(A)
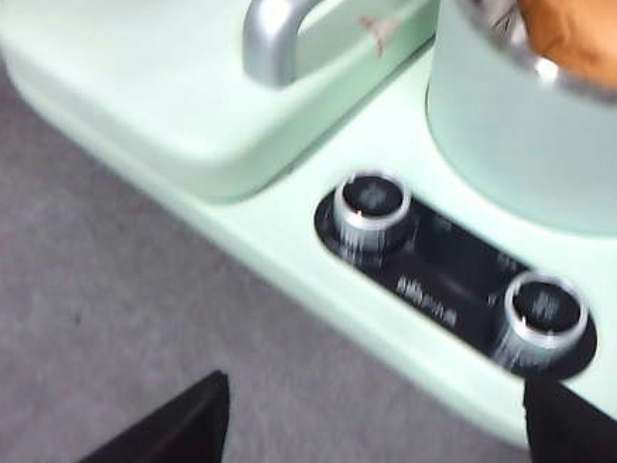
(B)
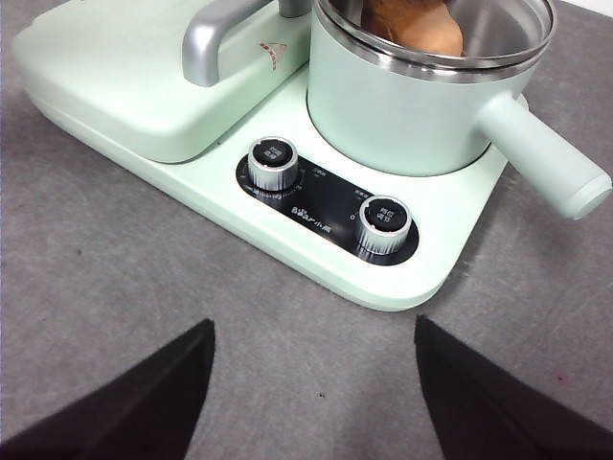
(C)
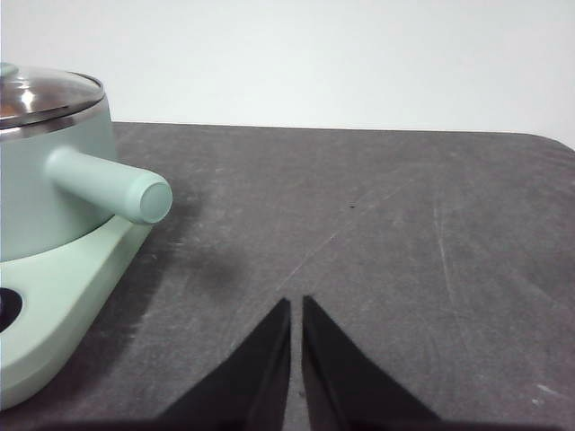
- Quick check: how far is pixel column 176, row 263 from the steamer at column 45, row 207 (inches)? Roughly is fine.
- 5 in.
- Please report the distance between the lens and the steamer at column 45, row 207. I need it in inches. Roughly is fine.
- 10 in.
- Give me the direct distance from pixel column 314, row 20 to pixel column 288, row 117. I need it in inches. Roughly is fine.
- 6 in.
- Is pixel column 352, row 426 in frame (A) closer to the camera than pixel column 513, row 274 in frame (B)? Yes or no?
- Yes.
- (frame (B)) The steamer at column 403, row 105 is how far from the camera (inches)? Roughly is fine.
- 10 in.
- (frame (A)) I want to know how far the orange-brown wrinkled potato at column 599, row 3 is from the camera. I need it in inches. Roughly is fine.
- 10 in.
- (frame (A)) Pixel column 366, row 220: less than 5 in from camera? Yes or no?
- No.
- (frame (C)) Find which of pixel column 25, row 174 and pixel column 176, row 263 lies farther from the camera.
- Pixel column 176, row 263.
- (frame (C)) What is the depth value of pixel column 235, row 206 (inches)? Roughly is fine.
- 18 in.
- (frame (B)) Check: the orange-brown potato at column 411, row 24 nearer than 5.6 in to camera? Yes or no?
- No.
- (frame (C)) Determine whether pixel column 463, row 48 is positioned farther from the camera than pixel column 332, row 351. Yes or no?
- Yes.
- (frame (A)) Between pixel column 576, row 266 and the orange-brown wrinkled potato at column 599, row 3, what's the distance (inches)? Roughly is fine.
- 4 in.
